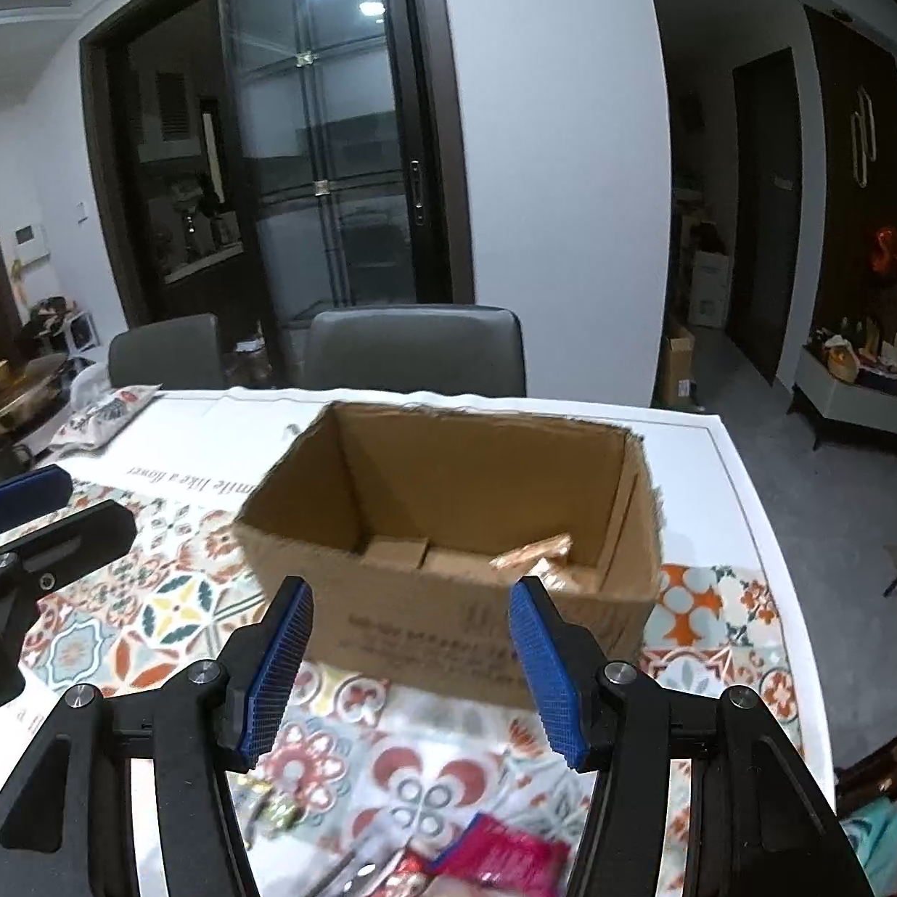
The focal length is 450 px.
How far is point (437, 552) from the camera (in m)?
0.402
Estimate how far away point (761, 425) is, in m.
1.730
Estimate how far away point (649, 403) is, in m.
1.350
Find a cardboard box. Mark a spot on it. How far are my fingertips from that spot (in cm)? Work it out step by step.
Where the fingertips would meet: pixel (414, 588), depth ≈ 12.9 cm
Cardboard box: pixel (390, 507), depth ≈ 39.6 cm
Ahead = object depth - fingertip depth = 39.6 - 12.9 = 26.7 cm
Right of the fingertips ≈ -2.0 cm
Down from the fingertips ≈ 0.1 cm
Straight-line distance = sqrt(ahead^2 + right^2 + down^2) = sqrt(26.7^2 + (-2.0)^2 + 0.1^2) = 26.8 cm
